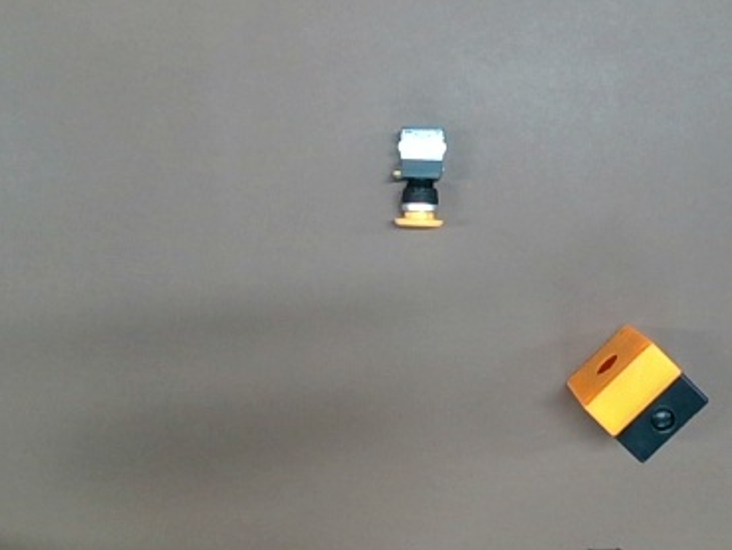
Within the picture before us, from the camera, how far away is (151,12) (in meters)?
0.622

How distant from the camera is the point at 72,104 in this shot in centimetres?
63.6

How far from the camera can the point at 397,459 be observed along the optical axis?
2.163ft

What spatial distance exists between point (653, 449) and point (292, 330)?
30.3cm

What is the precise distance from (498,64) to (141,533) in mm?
503

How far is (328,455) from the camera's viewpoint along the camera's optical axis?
663mm

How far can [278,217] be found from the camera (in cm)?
63.7

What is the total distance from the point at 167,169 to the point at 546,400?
36.9 cm

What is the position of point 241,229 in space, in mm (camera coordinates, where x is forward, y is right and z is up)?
(640, -102, 37)

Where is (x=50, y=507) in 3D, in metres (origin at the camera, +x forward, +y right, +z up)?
(0.684, -0.276, -0.204)

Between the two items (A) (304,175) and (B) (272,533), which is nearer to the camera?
(A) (304,175)

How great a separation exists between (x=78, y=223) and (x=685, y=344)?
0.516 m

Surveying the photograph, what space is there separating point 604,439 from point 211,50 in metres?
0.458

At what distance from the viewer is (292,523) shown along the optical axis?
2.208 feet

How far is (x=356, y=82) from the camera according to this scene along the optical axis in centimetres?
61.8

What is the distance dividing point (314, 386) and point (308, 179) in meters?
0.173

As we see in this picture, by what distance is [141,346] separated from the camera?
2.164ft

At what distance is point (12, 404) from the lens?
2.209 feet

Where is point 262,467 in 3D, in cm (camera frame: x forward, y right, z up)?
(66.8, -8.8, -16.7)

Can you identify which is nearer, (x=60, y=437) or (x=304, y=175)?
(x=304, y=175)
